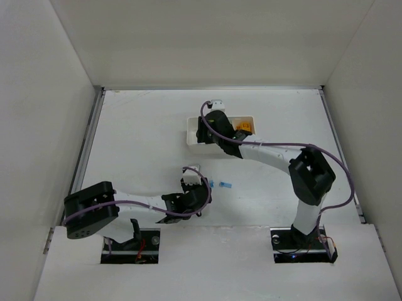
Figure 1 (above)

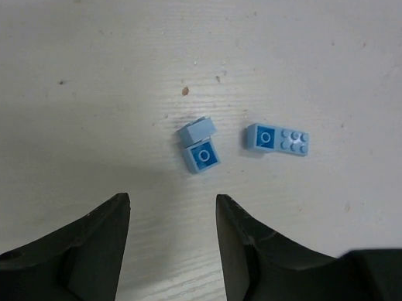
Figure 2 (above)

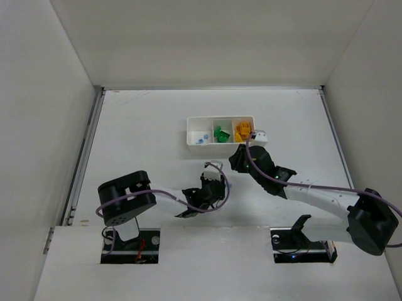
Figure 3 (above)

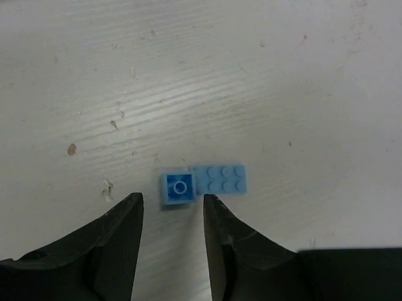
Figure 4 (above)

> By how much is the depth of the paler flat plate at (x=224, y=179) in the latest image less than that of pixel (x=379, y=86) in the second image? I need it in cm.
8.4
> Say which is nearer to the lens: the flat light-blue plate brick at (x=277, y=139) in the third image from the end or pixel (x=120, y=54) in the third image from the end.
pixel (x=120, y=54) in the third image from the end
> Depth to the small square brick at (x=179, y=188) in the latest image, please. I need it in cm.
15.4
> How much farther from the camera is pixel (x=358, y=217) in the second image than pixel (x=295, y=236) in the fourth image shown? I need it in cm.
4.9
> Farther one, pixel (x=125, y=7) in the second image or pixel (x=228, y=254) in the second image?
pixel (x=125, y=7) in the second image
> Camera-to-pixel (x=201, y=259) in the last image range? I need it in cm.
15.7
